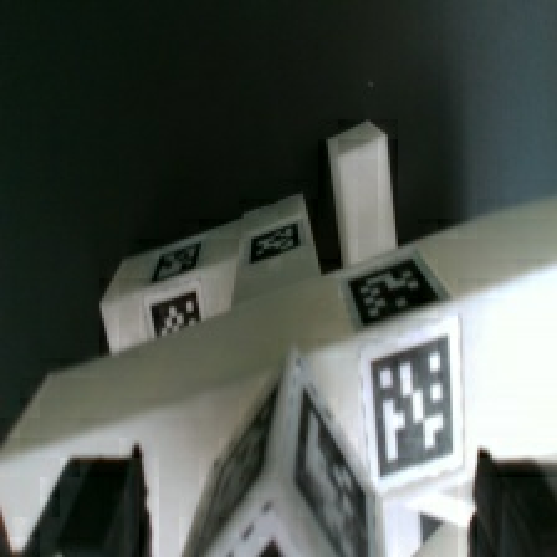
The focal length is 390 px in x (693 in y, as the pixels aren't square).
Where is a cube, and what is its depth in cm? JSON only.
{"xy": [292, 483], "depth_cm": 6.8}
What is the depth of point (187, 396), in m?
0.101
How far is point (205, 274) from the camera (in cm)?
16.8
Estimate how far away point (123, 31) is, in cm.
17.7
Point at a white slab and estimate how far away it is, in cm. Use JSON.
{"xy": [359, 157], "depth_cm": 16.1}
